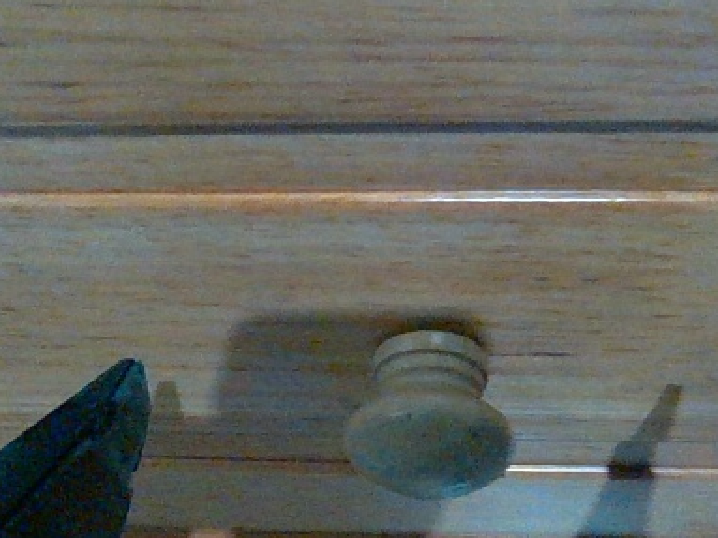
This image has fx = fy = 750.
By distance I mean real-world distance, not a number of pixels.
- Point (385, 72) to point (212, 227), how far?
- 3.4 centimeters
- Where along the depth axis is point (212, 227), counting from the camera?
- 10.0 centimeters
- Tell me how far into the scene point (64, 463) sits, measured from the camera.
- 8.1 centimeters
